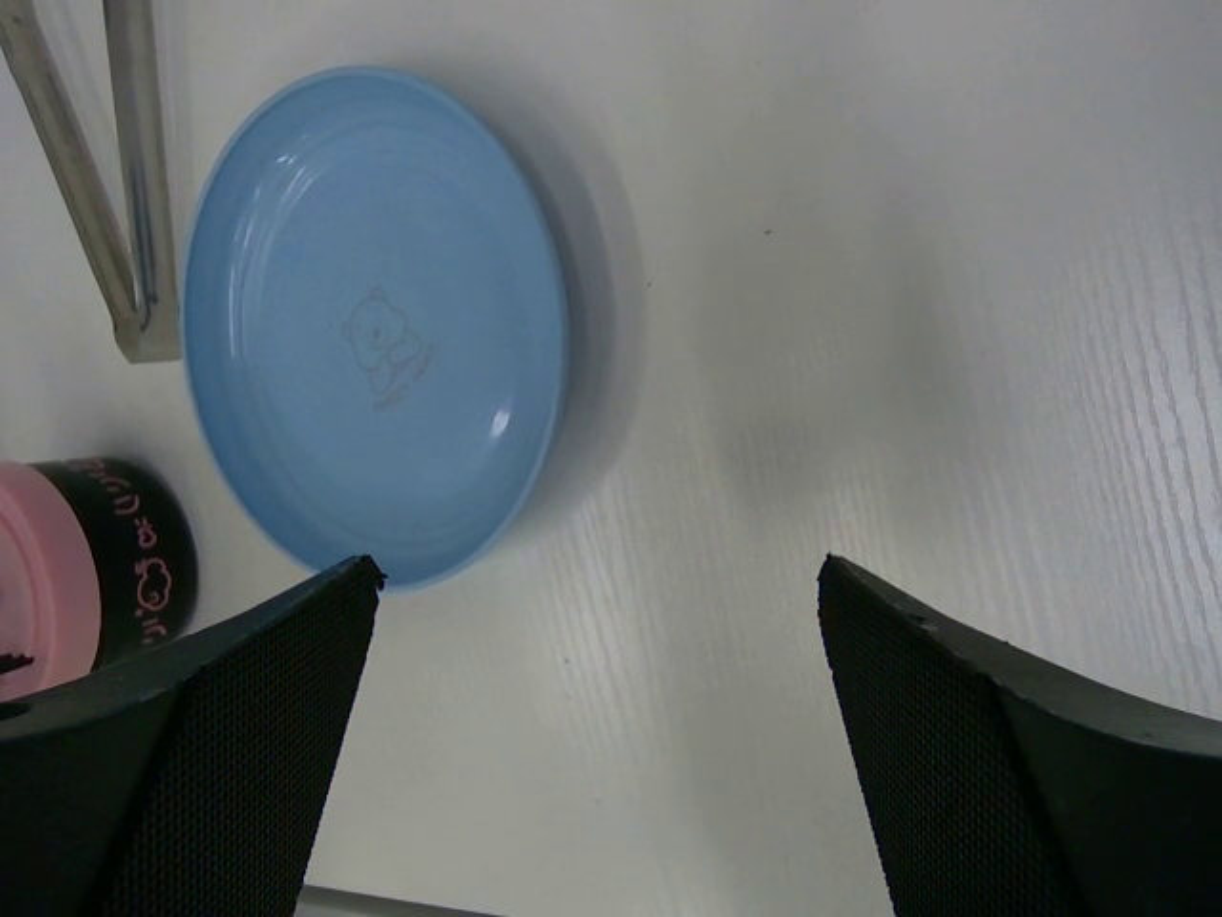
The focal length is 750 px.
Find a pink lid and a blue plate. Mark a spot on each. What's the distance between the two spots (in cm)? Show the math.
Pink lid: at (48, 577), depth ≈ 33.0 cm
Blue plate: at (375, 291), depth ≈ 30.8 cm
Difference in the image plane ≈ 19.6 cm
Depth difference = 33.0 − 30.8 = 2.2 cm
Total distance = √(difference in the image plane² + depth difference²) = √(19.6² + 2.2²) = 19.7 cm
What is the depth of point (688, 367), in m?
0.26
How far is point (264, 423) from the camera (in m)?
0.34
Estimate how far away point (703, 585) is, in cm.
26.5
